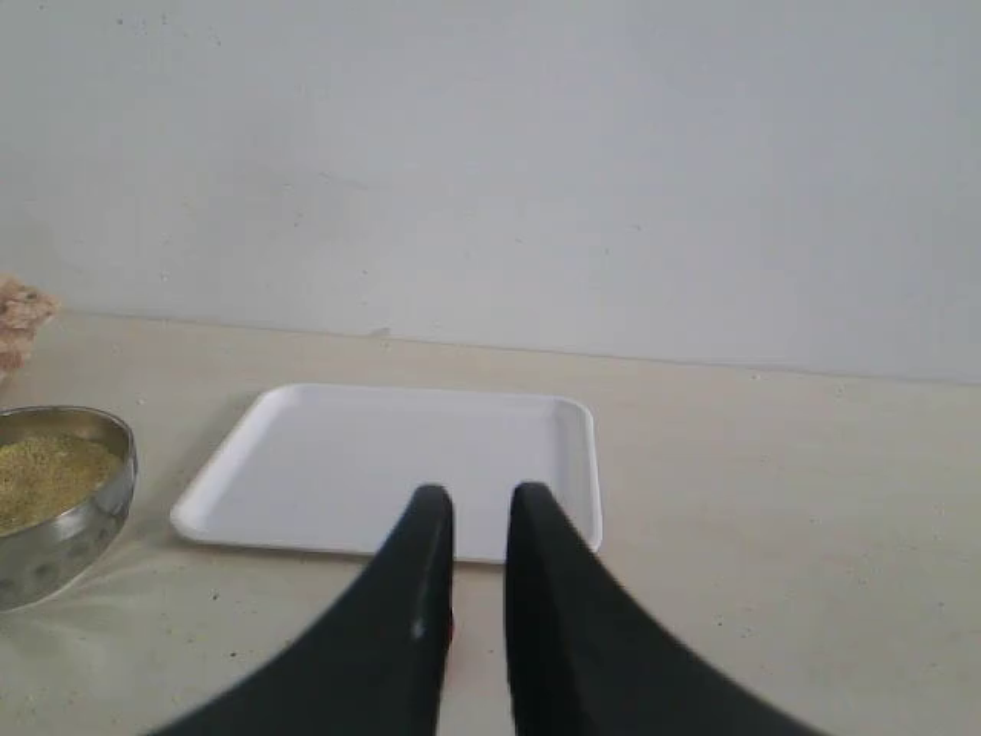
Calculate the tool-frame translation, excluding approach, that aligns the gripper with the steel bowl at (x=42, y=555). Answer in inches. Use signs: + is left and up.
+8.4, -6.2

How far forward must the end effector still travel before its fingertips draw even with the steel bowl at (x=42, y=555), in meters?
0.210

